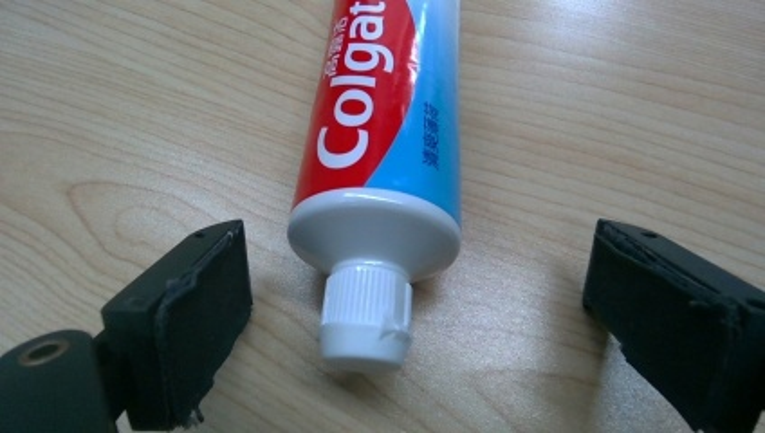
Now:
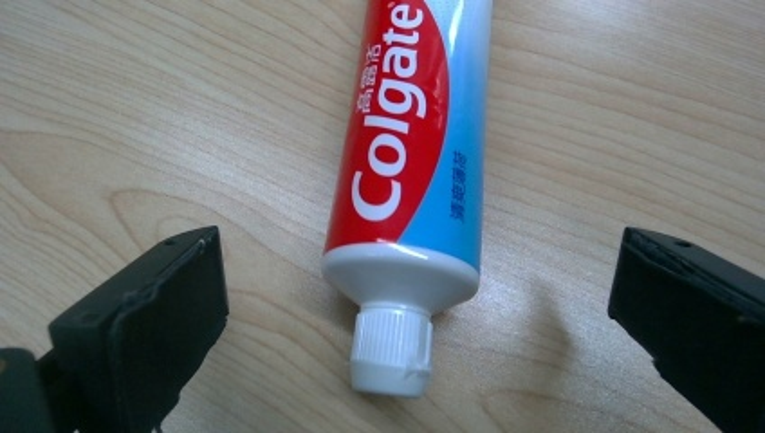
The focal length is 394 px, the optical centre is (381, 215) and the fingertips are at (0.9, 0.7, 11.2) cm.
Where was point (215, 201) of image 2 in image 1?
[179, 188]
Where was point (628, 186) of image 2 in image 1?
[613, 155]
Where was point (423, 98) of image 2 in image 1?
[390, 55]
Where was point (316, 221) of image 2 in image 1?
[285, 201]
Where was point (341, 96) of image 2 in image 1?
[312, 83]
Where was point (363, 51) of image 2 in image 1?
[331, 27]
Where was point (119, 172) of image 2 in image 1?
[79, 165]
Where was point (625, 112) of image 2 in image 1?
[602, 87]
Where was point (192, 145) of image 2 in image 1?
[157, 136]
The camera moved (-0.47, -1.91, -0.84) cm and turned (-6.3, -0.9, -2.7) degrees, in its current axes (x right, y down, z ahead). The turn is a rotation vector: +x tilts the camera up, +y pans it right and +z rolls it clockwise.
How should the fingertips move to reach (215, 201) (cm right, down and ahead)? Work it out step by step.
Same point in image 1: (179, 188)
Lens distortion: small
Without the rotation = (179, 188) rotated by (6.3, 0.9, 2.7) degrees = (186, 135)
Shift in y = 135 − 201 = -66 px
Pixels from centre = 135 − 215 = -80 px
Depth = (focal length × move down − pixels from centre × move ahead) / shift = (394 × (-1.91) − (-80) × (-0.84)) / (-66) = (-752.54 − 67.2) / (-66) = -819.74 / (-66) = 12.4 cm
Right of the camera = (x − centre x) × depth / focal length = (215 − 381) × 12.4 / 394 = -5.2 cm
Down from the camera = (y − centre y) × depth / focal length = (201 − 215) × 12.4 / 394 = -0.4 cm
Offset = (right, down, depth) − fingertips = (-5.2, -0.4, 12.4) − (0.9, 0.7, 11.2) = (-6.1, -1.1, 1.2) cm
Between the fingers? no
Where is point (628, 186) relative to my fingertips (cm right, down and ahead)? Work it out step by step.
Same point in image 1: (613, 155)
Lens distortion: small
Without the rotation = (613, 155) rotated by (6.3, 0.9, 2.7) degrees = (630, 121)
Shift in y = 121 − 186 = -65 px
Pixels from centre = 121 − 215 = -94 px
Depth = (focal length × move down − pixels from centre × move ahead) / shift = (394 × (-1.91) − (-94) × (-0.84)) / (-65) = (-752.54 − 78.96) / (-65) = -831.5 / (-65) = 12.8 cm
Right of the camera = (x − centre x) × depth / focal length = (628 − 381) × 12.8 / 394 = 8.0 cm
Down from the camera = (y − centre y) × depth / focal length = (186 − 215) × 12.8 / 394 = -0.9 cm
Offset = (right, down, depth) − fingertips = (8.0, -0.9, 12.8) − (0.9, 0.7, 11.2) = (7.1, -1.6, 1.6) cm
Between the fingers? no
